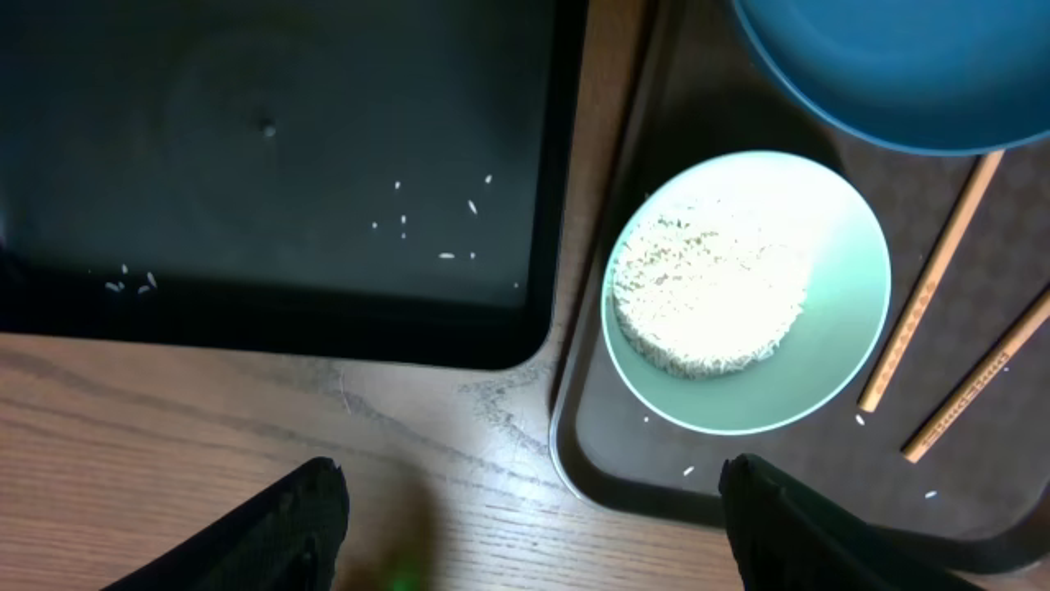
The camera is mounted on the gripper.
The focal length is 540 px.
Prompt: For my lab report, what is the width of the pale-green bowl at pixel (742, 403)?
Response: From the image, the width of the pale-green bowl at pixel (742, 403) is estimated at 4.7 in.

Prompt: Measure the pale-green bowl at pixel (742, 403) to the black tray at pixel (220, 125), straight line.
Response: The vector from the pale-green bowl at pixel (742, 403) to the black tray at pixel (220, 125) has a length of 10.6 in.

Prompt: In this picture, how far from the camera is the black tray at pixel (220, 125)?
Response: The camera is separated from the black tray at pixel (220, 125) by 9.3 in.

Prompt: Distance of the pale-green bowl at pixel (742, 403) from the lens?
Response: The pale-green bowl at pixel (742, 403) lies at roughly 9.7 in from the camera.

